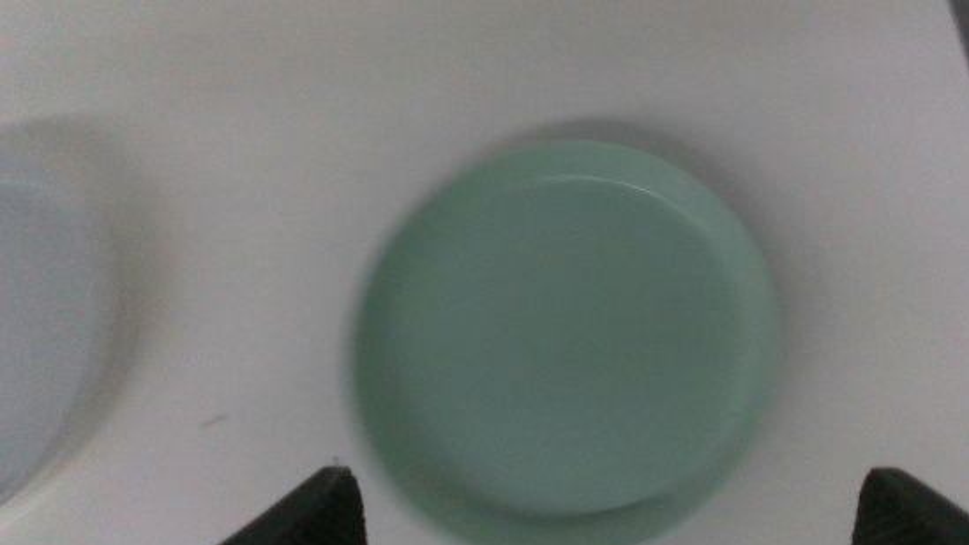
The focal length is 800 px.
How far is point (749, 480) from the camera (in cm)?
33.6
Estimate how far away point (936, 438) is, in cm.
33.4
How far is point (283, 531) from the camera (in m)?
0.094
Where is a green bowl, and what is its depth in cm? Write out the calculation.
Location: (570, 325)
Edge pixels: (429, 517), (697, 183)
Apparent size = √((697 − 429)² + (517 − 183)²) = 428 px
Actual size ≈ 19.2 cm
Depth = focal length × actual size / apparent size = 800 × 19.2 / 428 = 35.9 cm
